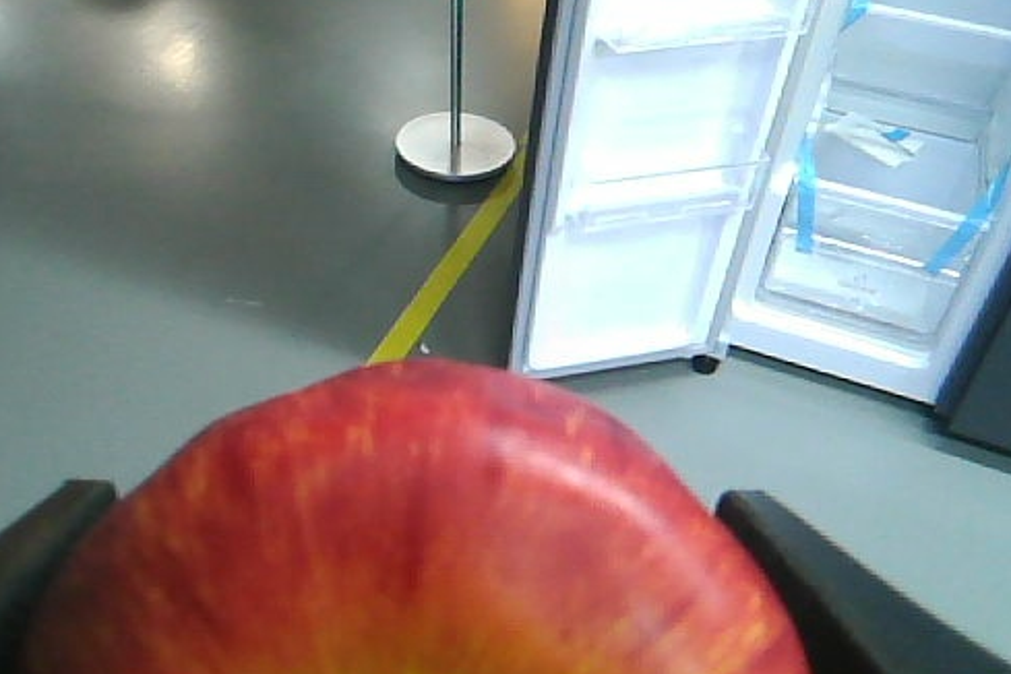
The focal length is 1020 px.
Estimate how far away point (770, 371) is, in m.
1.776
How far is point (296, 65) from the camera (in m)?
2.673
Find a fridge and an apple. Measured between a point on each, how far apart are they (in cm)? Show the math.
Fridge: at (811, 87), depth ≈ 149.1 cm
Apple: at (416, 596), depth ≈ 8.2 cm
Gap in the image plane ≈ 66.1 cm
Depth gap = 149.1 - 8.2 = 140.9 cm
Distance = √(gap in the image plane² + depth gap²) = √(66.1² + 140.9²) = 155.6 cm
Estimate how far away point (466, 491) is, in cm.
8.6
